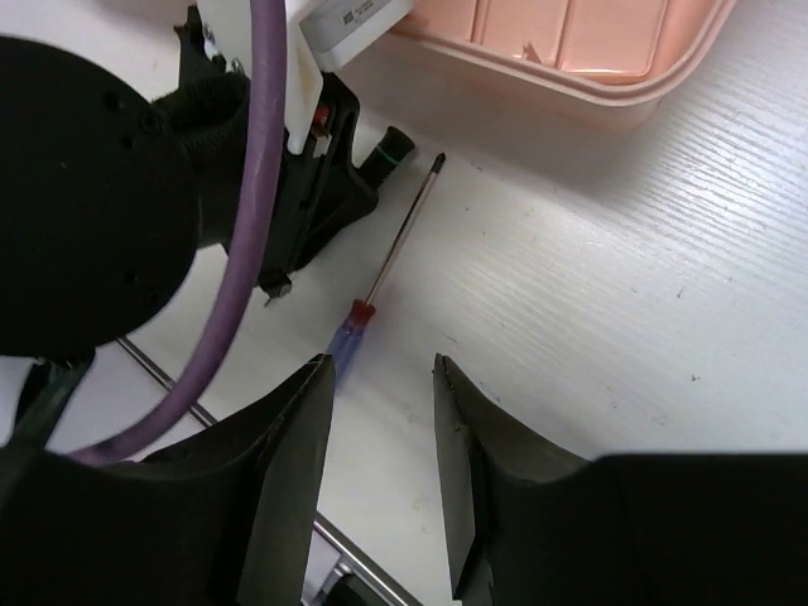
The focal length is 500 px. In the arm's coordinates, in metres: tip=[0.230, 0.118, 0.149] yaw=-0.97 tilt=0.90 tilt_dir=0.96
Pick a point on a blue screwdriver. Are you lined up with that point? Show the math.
Blue screwdriver: pixel (344, 341)
Where the gripper would land if lowered vertically: (494, 327)
Gap right in the picture: about -0.091 m
Gap up in the picture: about -0.012 m
Picture right, in the arm's axes = (cos(yaw), sin(yaw)) = (cos(-0.97), sin(-0.97)) = (0.565, -0.825)
Picture up, in the arm's axes = (-sin(yaw), cos(yaw)) = (0.825, 0.565)
Move = gap right * picture right + gap up * picture up = -0.091 * (0.565, -0.825) + (-0.012) * (0.825, 0.565) = (-0.061, 0.068) m
Goal = tip + move = (0.230, 0.118) + (-0.061, 0.068) = (0.169, 0.186) m
Distance to move = sqrt((-0.061)^2 + 0.068^2) = 0.091 m
Lined up (within 0.02 m)? 0.091 >= 0.02, so no
